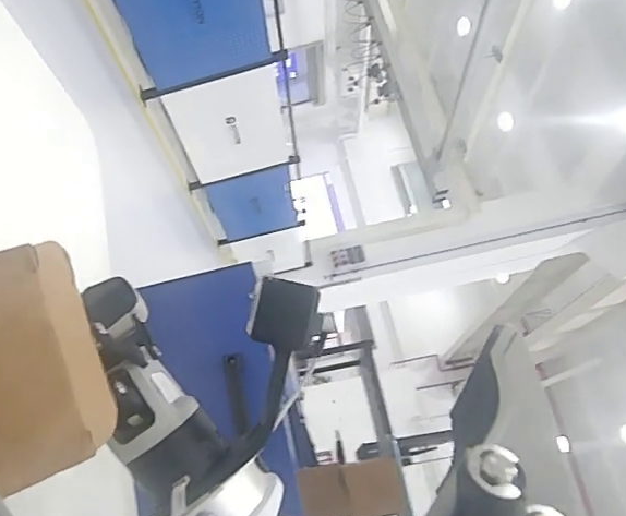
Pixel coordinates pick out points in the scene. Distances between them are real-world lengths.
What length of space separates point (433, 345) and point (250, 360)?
22.911 ft

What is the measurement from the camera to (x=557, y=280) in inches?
270.11

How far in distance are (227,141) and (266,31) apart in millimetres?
1098

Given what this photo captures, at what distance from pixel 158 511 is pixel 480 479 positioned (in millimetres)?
240

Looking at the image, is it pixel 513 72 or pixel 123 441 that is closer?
pixel 123 441

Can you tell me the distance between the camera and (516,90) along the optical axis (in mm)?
6012

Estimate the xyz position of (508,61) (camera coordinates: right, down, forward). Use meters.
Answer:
(1.955, -1.975, 5.807)

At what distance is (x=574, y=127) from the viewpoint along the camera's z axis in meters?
5.672

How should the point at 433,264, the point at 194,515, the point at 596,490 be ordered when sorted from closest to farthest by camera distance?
1. the point at 194,515
2. the point at 433,264
3. the point at 596,490

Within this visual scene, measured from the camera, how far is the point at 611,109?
17.213 feet

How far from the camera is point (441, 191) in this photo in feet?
21.842

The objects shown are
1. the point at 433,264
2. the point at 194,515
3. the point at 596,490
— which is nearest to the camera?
the point at 194,515

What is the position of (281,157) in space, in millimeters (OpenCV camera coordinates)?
(-287, -906, 4851)

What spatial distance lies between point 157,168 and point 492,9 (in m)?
3.613

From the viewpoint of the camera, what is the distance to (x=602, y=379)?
682.2cm

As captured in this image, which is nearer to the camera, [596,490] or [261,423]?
[261,423]

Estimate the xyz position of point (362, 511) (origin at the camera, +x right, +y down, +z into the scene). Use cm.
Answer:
(7.7, 37.9, 77.7)

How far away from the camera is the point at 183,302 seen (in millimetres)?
709

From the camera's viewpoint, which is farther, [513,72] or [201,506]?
[513,72]

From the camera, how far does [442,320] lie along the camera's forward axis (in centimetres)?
731.8

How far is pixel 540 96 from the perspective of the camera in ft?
19.140

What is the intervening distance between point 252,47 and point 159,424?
152.10 inches

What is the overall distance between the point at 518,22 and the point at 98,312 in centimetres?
585.0
